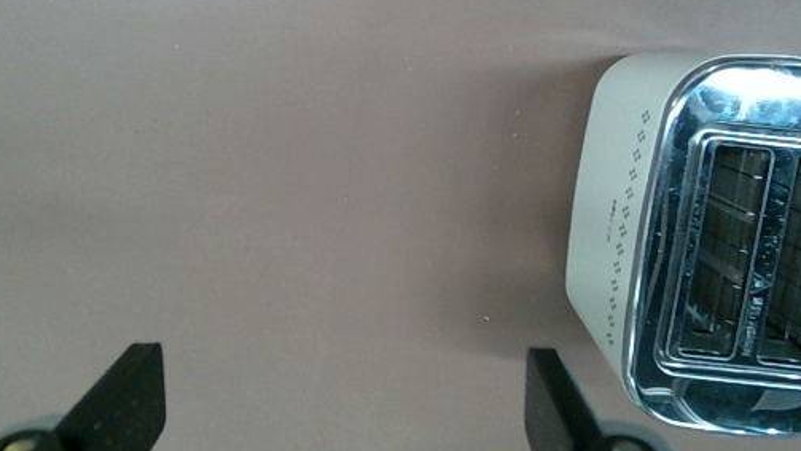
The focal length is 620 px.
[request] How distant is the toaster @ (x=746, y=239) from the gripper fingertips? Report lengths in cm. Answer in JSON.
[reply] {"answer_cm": 33.6}
